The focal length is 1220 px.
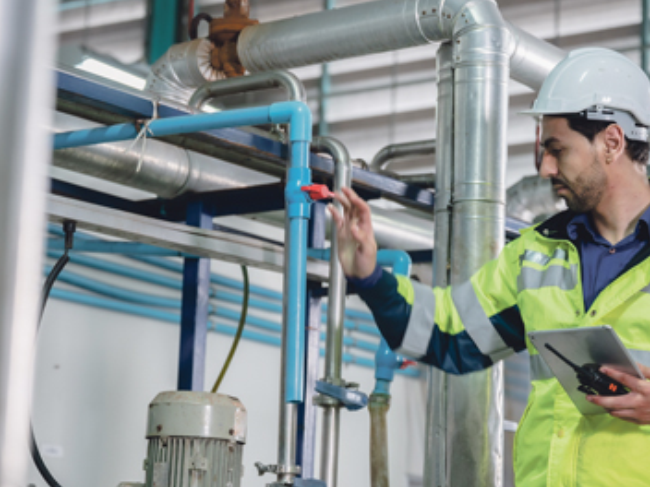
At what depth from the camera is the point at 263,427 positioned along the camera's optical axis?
6.00 metres

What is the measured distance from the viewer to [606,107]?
250cm

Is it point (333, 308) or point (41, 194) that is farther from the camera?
point (333, 308)

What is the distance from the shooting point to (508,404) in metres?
6.63

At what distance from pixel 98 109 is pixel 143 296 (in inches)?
88.3

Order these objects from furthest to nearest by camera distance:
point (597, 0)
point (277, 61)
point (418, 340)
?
1. point (597, 0)
2. point (277, 61)
3. point (418, 340)

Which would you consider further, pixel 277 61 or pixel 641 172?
pixel 277 61

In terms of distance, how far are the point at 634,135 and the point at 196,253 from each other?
1549 millimetres

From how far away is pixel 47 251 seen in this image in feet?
16.0

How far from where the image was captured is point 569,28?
7119 millimetres

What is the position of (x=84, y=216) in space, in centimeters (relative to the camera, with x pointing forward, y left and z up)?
(326, 65, 7)

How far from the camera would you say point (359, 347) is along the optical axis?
20.9 feet

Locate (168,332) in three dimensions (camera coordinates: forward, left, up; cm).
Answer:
(568, 73, -42)

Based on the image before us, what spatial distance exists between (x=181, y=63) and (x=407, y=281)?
268 centimetres

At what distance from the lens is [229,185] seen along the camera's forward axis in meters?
3.98

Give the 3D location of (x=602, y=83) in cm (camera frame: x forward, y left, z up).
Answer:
(251, -57, 33)

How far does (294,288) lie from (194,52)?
2.17m

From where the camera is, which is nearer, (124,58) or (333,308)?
(333,308)

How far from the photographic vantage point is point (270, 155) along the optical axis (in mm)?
3576

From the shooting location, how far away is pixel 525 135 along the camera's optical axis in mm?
7410

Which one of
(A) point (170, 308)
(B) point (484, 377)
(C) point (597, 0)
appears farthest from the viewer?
(C) point (597, 0)

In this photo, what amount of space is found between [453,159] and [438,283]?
0.34 meters

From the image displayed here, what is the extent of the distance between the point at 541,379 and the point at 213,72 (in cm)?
282
